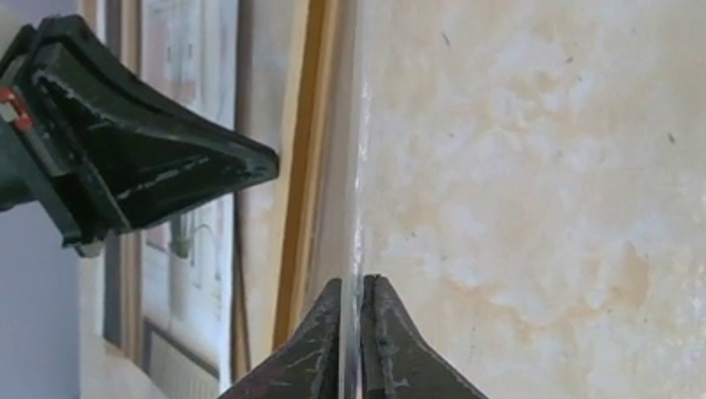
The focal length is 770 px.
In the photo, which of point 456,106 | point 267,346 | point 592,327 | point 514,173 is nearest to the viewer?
point 592,327

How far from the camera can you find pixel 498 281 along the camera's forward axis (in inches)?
11.46

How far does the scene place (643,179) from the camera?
236 mm

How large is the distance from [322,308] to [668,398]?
0.154m

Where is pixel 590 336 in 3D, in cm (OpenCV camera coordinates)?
(8.0, 4.6, 25.5)

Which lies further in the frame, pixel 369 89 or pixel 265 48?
pixel 265 48

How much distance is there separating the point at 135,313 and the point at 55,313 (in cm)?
27.1

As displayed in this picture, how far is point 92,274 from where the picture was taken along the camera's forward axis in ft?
2.456

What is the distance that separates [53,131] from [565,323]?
0.231m

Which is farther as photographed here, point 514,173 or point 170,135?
point 170,135

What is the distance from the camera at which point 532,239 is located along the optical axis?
27.5 cm

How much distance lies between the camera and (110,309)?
0.697 meters

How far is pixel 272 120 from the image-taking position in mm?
440

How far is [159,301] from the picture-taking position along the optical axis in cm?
59.1

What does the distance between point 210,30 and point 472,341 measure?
0.947ft

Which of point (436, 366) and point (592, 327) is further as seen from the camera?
point (592, 327)

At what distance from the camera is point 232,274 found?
1.567 ft

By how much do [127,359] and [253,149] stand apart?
0.353m

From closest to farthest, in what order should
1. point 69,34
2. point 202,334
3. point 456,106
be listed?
1. point 456,106
2. point 69,34
3. point 202,334

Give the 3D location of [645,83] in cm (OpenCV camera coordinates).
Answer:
(9.1, -3.6, 23.3)

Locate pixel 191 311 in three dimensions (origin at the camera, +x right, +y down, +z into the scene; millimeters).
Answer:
(-112, 78, 536)

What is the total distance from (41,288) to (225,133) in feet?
1.825

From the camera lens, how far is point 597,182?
250mm
